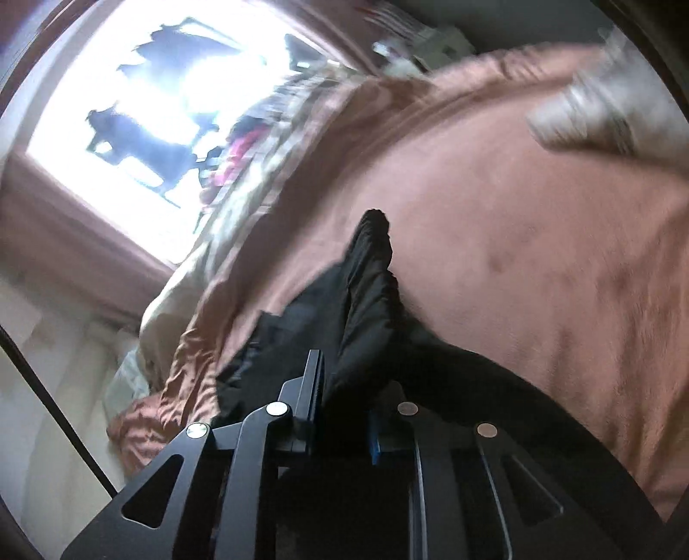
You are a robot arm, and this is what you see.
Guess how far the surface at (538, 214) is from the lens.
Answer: The estimated depth of the surface at (538, 214) from the camera is 19.5 cm.
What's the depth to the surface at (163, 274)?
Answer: In this image, the depth of the surface at (163, 274) is roughly 134.0 cm.
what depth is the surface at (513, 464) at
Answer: From the viewpoint of this photo, the surface at (513, 464) is 4.6 cm away.
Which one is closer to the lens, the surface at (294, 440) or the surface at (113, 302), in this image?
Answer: Between the surface at (294, 440) and the surface at (113, 302), the one closer to the camera is the surface at (294, 440).
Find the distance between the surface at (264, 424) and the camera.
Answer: The depth of the surface at (264, 424) is 6.8 cm.
